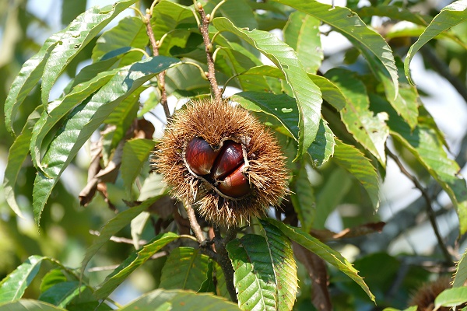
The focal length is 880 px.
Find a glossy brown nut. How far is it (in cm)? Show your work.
Position in the image: (227, 160)
Edges: (215, 179), (238, 143)
Size in pixels = sqrt((238 - 215)^2 + (179 - 143)^2) = 43 px
Physical size ≈ 2.7 cm
Depth = focal length * physical size / size in pixels = 880 * 2.7 / 43 = 55.3 cm
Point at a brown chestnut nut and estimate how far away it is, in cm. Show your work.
Position in the image: (200, 156)
Edges: (195, 137), (205, 174)
Size in pixels = sqrt((205 - 195)^2 + (174 - 137)^2) = 38 px
Physical size ≈ 2.5 cm
Depth = focal length * physical size / size in pixels = 880 * 2.5 / 38 = 57.9 cm
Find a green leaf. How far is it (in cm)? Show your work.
Position in the image: (90, 123)
Edges: (33, 204), (159, 56)
Size in pixels = sqrt((159 - 33)^2 + (204 - 56)^2) = 194 px
Physical size ≈ 13.3 cm
Depth = focal length * physical size / size in pixels = 880 * 13.3 / 194 = 60.3 cm
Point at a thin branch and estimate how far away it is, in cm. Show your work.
Position in the image: (428, 205)
Edges: (387, 148), (453, 263)
Size in pixels = sqrt((453 - 387)^2 + (263 - 148)^2) = 133 px
Physical size ≈ 12.7 cm
Depth = focal length * physical size / size in pixels = 880 * 12.7 / 133 = 84.0 cm
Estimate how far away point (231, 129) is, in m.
0.57
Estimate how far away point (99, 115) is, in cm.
60.1
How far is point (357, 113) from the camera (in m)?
0.72
